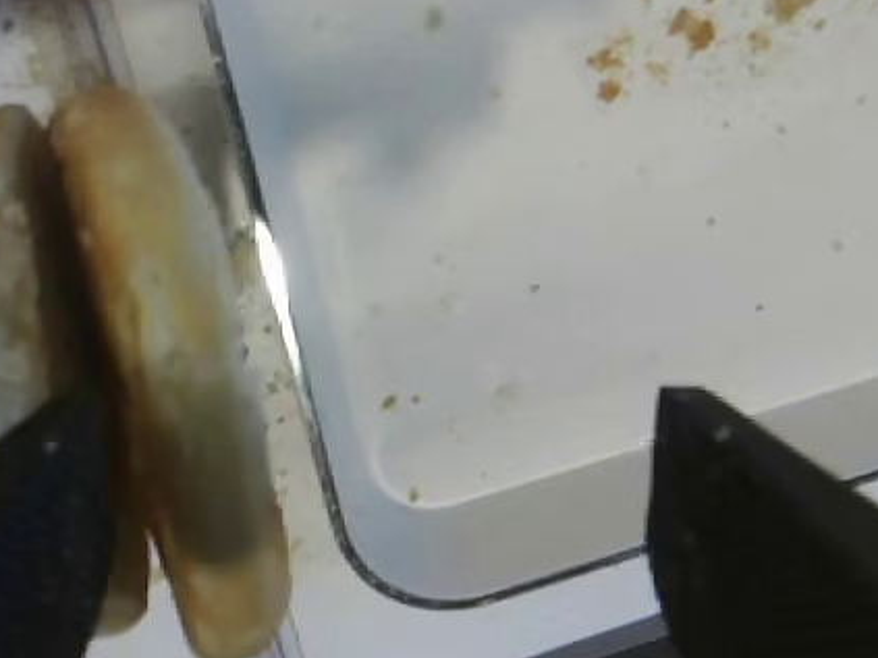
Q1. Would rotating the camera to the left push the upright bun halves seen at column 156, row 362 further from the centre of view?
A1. no

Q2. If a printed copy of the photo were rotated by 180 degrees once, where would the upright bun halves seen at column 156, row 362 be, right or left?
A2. right

